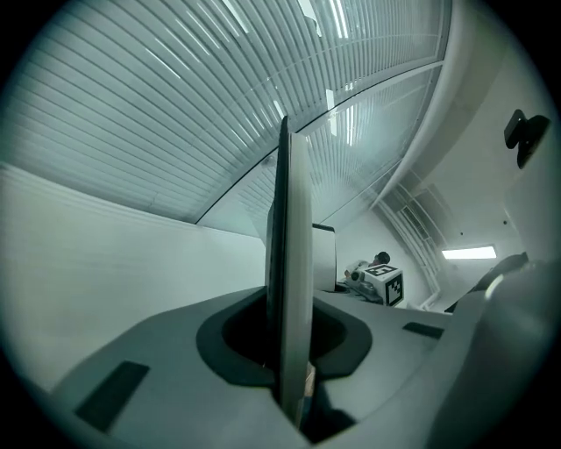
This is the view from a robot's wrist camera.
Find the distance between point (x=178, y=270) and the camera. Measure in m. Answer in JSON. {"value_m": 0.288}
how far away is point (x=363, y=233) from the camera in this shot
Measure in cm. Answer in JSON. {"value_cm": 325.9}
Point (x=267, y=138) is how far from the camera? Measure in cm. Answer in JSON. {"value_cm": 35.1}
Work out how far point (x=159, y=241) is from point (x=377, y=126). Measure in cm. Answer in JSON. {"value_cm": 107.5}
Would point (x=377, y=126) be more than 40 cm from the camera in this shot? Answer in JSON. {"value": true}
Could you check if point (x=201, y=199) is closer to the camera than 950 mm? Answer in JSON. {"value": true}
